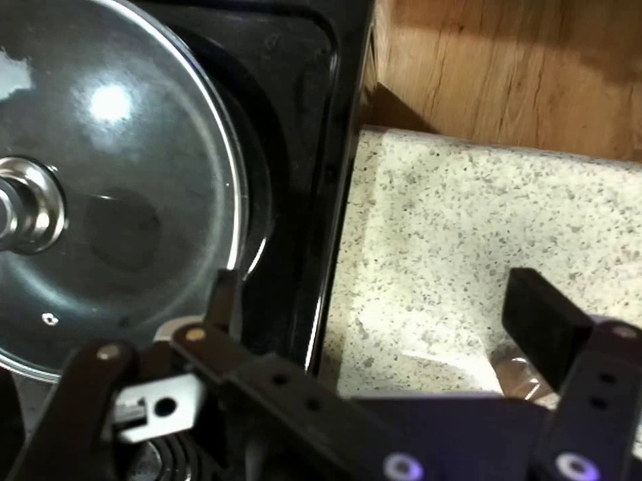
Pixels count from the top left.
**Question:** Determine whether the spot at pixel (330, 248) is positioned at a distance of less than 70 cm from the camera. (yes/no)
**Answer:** yes

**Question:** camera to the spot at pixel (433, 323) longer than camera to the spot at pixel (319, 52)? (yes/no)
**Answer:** yes

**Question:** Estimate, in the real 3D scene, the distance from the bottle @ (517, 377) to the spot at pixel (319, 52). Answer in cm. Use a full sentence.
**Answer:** The segment joining the bottle @ (517, 377) and the spot at pixel (319, 52) has a length of 28.6 cm.

